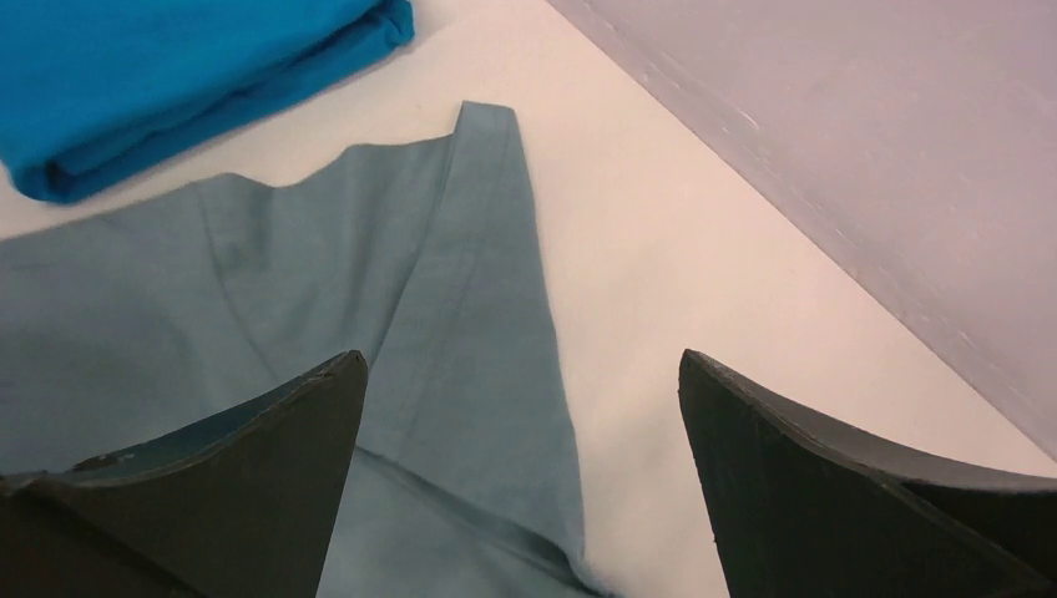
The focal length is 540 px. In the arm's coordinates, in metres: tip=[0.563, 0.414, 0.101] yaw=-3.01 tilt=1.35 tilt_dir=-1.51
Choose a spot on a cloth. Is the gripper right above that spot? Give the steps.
Cloth: at (141, 75)
Spot straight below the gripper: (469, 426)
Offset right in the image: about -0.150 m
Offset up in the image: about 0.134 m
Image right, in the arm's axes = (cos(yaw), sin(yaw)) = (cos(-3.01), sin(-3.01)) = (-0.991, -0.131)
Image up, in the arm's axes = (-sin(yaw), cos(yaw)) = (0.131, -0.991)
Move = offset right * image right + offset up * image up = -0.150 * (-0.991, -0.131) + 0.134 * (0.131, -0.991) = (0.166, -0.113) m
New position = tip + move = (0.563, 0.414) + (0.166, -0.113) = (0.729, 0.301) m
Length of the move = sqrt(0.166^2 + (-0.113)^2) = 0.201 m
Lined up (within 0.02 m)? 0.201 >= 0.02, so no
